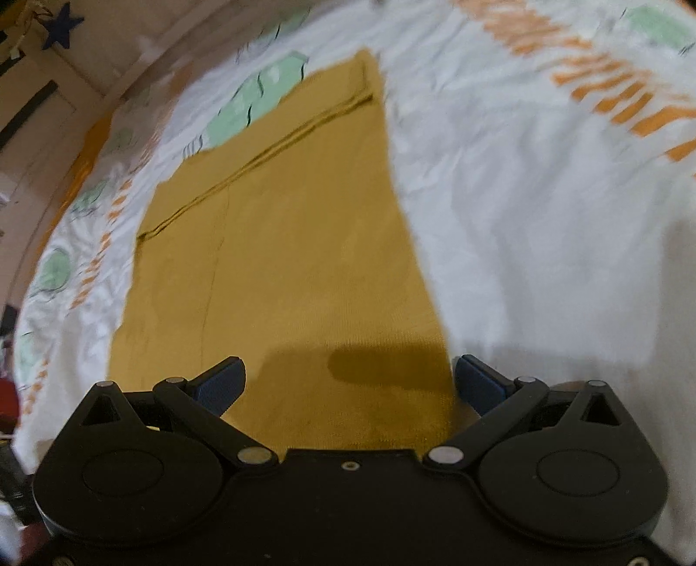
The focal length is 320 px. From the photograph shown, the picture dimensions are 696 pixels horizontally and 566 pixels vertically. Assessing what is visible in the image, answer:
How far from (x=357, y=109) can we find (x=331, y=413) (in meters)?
0.271

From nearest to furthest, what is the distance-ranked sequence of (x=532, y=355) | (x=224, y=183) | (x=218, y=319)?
(x=532, y=355)
(x=218, y=319)
(x=224, y=183)

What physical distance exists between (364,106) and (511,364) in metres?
0.272

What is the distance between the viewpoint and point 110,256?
0.484 metres

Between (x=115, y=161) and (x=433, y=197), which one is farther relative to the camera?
(x=115, y=161)

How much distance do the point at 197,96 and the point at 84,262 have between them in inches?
20.70

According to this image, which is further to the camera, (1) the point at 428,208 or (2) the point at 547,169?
(1) the point at 428,208

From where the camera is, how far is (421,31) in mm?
338

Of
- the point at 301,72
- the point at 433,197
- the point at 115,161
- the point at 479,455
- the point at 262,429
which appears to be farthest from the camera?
the point at 115,161

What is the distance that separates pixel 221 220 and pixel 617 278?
0.338 m

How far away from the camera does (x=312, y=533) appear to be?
0.038m

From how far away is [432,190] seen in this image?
19.9 centimetres

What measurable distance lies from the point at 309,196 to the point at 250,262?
0.238 feet

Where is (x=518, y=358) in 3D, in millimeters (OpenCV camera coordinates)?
(63, 28, 110)

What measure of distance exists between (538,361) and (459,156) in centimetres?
15.2

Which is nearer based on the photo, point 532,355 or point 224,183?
point 532,355

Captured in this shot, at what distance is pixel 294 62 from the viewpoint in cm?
44.8

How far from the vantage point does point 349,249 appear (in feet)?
0.655

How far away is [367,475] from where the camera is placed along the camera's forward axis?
0.052 m

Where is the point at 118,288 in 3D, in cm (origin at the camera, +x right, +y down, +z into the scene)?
(-36.1, 0.5, 40.5)

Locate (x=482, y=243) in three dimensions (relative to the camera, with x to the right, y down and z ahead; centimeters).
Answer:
(6.6, -2.1, 15.5)

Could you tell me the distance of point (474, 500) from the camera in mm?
44

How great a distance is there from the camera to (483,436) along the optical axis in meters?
0.061
